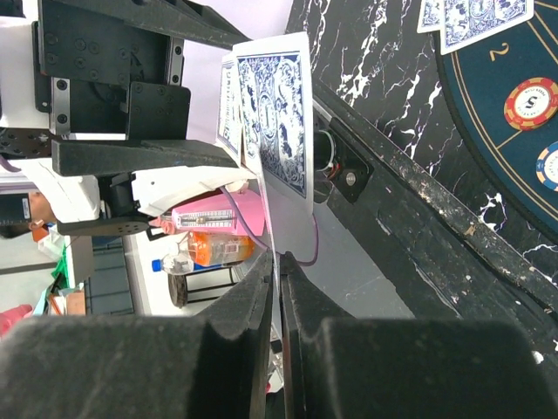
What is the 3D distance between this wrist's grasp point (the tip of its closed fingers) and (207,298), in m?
2.506

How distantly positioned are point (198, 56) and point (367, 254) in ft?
1.668

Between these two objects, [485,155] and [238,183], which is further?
[238,183]

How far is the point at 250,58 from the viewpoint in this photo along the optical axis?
0.540 ft

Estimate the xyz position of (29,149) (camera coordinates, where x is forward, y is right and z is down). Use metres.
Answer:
(0.304, -0.225, -0.057)

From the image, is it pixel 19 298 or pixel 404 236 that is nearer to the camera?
pixel 404 236

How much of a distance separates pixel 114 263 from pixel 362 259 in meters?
2.403

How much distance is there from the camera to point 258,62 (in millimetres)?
157

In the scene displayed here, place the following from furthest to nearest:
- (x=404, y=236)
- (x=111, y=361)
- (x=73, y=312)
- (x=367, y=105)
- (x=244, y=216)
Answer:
(x=73, y=312) > (x=244, y=216) > (x=367, y=105) > (x=404, y=236) > (x=111, y=361)

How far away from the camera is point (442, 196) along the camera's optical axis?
0.393 metres

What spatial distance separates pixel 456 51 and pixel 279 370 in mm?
722

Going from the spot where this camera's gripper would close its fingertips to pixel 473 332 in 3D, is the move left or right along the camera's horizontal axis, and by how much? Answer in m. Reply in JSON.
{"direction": "right", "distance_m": 0.020}

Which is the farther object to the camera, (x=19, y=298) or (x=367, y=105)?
(x=19, y=298)

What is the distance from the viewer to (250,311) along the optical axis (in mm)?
82

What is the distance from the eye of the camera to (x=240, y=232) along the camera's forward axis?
80.3 centimetres

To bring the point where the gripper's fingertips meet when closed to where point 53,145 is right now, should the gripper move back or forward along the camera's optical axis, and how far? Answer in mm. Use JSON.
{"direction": "forward", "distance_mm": 51}

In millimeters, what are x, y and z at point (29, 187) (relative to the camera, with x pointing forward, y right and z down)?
(707, -524, -54)

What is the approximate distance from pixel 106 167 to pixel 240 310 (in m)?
0.174

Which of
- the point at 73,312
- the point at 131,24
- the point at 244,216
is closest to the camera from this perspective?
the point at 131,24

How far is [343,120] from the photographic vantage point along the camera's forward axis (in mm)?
536

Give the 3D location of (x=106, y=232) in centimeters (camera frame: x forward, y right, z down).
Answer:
(51.9, -26.3, 3.0)

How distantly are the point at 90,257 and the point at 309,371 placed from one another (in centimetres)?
107.5

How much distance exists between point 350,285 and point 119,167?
16.62 inches

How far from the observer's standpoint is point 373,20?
0.457 meters

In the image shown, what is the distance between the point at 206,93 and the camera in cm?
74.3

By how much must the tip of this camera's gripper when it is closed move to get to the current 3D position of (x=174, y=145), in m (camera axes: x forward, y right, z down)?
(0.087, -0.071, -0.067)

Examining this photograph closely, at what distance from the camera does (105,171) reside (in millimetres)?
216
